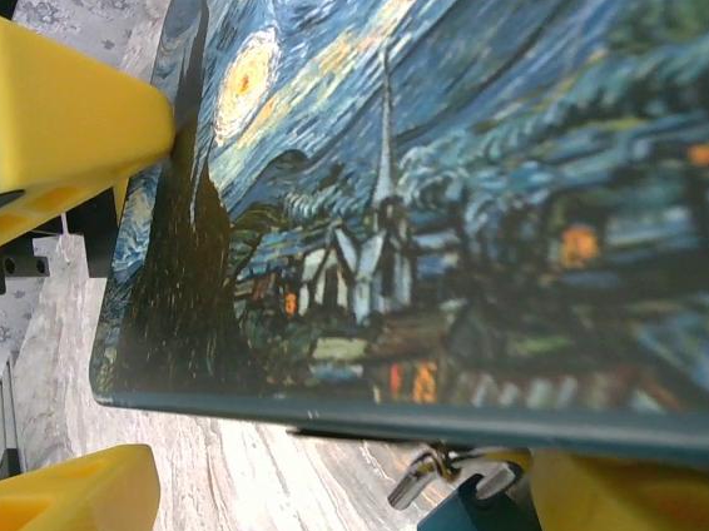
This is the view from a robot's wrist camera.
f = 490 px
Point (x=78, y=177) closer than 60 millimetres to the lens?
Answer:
No
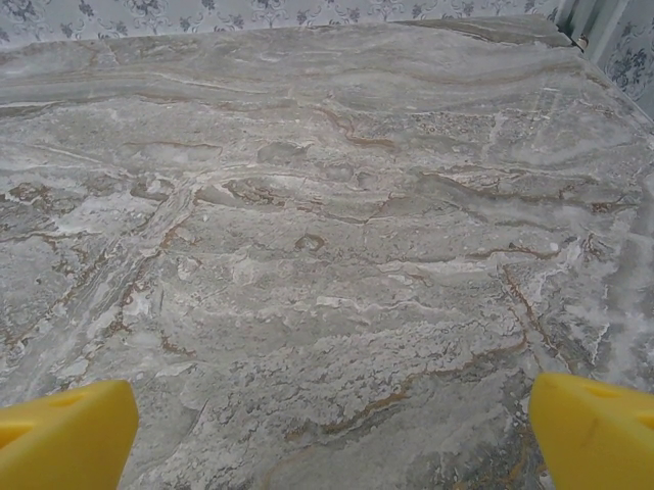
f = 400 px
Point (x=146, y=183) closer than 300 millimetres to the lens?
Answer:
Yes
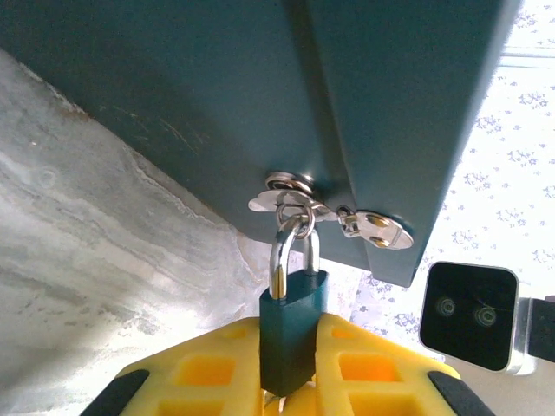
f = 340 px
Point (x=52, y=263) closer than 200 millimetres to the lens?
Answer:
Yes
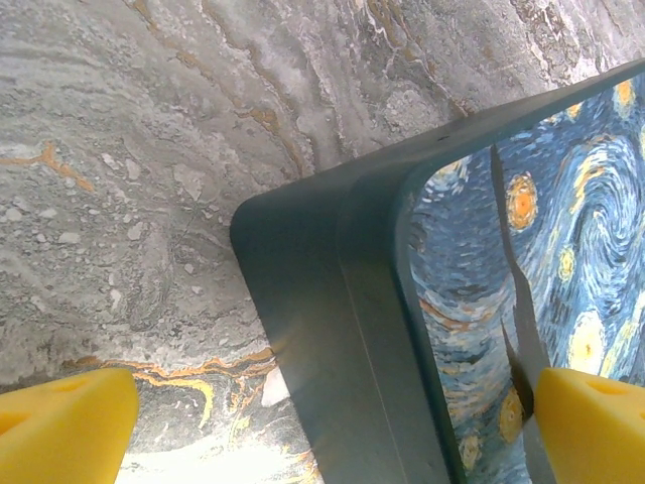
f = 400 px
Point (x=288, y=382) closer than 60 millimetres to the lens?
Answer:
No
